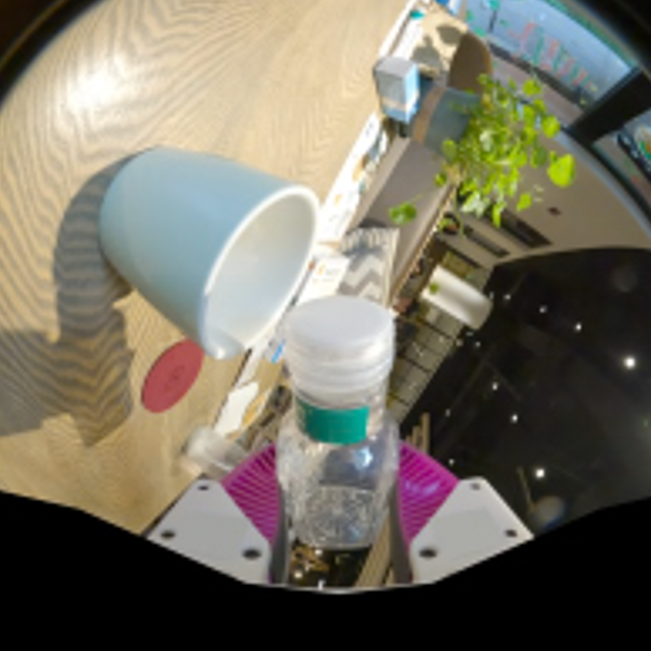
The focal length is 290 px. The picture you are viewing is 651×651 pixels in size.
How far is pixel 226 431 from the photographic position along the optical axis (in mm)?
526

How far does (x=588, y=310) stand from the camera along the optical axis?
2320 millimetres

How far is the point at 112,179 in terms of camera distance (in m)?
0.11

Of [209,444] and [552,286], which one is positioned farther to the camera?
[552,286]

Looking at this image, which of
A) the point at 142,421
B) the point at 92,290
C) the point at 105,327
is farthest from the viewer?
the point at 142,421

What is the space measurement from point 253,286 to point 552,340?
4129mm

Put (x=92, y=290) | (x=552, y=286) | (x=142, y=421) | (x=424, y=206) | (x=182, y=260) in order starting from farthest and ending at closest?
(x=552, y=286) > (x=424, y=206) > (x=142, y=421) > (x=92, y=290) > (x=182, y=260)

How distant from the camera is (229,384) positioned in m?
0.43

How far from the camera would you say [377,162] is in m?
0.46

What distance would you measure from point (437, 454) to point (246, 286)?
544.0 centimetres

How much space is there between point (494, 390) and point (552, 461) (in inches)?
71.27

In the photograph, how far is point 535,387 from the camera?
2.97 m

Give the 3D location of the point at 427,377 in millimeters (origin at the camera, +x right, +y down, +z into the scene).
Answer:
(2367, 1207, 6456)

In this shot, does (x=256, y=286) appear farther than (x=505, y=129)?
No

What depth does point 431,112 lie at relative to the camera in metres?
0.34

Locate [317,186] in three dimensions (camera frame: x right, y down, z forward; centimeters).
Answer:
(-1.2, -17.0, 33.0)

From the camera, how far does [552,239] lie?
8.734 feet

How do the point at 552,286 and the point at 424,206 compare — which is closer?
the point at 424,206

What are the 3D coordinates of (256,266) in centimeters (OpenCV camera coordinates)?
(-4.0, -3.4, 16.7)

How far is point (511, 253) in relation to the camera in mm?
4487

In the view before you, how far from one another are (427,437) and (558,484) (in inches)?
142.27

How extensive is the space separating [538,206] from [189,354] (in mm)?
3182

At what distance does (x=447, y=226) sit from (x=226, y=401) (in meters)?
3.13
